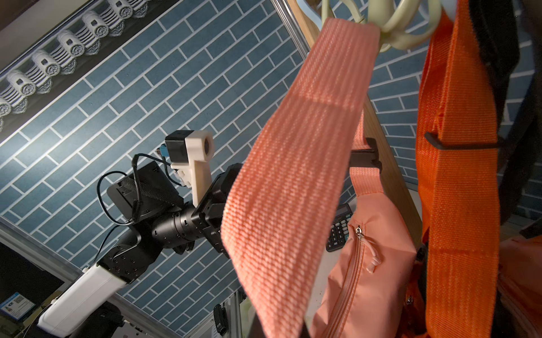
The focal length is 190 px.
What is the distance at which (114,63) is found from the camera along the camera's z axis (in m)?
0.534

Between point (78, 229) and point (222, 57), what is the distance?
678mm

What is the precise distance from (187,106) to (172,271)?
555 mm

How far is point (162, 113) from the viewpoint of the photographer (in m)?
0.587

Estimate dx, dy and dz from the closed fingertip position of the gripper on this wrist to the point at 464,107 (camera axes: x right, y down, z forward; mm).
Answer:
(121, -91, 26)

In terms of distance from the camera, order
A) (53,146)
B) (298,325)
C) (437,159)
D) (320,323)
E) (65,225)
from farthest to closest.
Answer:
1. (65,225)
2. (53,146)
3. (320,323)
4. (437,159)
5. (298,325)

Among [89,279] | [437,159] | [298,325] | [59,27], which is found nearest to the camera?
[298,325]

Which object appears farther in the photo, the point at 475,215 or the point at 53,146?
the point at 53,146

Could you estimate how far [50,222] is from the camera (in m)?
0.576

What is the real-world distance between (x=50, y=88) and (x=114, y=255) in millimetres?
543

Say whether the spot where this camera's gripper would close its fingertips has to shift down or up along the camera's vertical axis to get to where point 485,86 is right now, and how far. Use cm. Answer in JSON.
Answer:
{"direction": "up", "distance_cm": 10.3}

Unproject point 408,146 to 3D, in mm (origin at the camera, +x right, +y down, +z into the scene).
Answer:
(388, -77, 545)

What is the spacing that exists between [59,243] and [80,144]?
12.00 inches

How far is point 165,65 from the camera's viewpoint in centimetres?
56.4

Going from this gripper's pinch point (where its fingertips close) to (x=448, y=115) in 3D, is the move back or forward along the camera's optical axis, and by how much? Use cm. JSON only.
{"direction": "forward", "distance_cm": 2.7}

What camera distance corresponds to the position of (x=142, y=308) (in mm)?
704

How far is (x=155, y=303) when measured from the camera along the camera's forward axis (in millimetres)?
710

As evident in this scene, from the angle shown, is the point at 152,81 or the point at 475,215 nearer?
the point at 475,215

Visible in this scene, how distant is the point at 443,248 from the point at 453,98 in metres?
0.096

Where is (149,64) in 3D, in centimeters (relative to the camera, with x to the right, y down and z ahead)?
(-36.1, -30.1, 55.5)

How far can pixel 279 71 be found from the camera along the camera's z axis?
0.641 m

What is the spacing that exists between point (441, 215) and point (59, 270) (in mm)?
931

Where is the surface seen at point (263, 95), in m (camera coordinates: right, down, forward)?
(-0.032, -0.250, 0.647)

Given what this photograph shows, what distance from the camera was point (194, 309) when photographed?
752 millimetres

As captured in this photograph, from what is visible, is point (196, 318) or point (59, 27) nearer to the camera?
point (59, 27)

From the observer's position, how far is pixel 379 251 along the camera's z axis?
239 millimetres

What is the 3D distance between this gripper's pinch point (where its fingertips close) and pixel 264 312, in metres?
0.044
